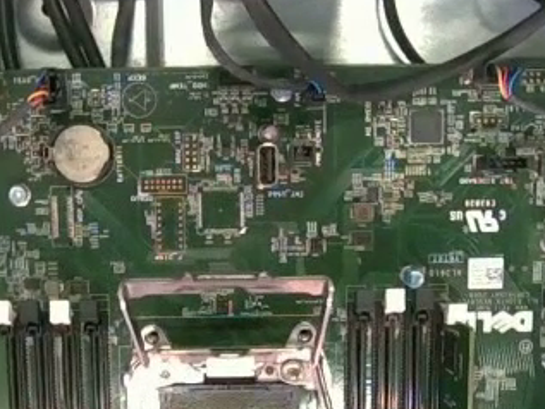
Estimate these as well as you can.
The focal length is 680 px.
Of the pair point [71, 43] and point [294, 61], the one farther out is point [71, 43].
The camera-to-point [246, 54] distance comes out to ten inches.
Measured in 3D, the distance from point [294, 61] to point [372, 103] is two inches.
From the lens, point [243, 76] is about nine inches away.
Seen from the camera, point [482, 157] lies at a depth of ten inches.
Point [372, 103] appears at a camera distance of ten inches.
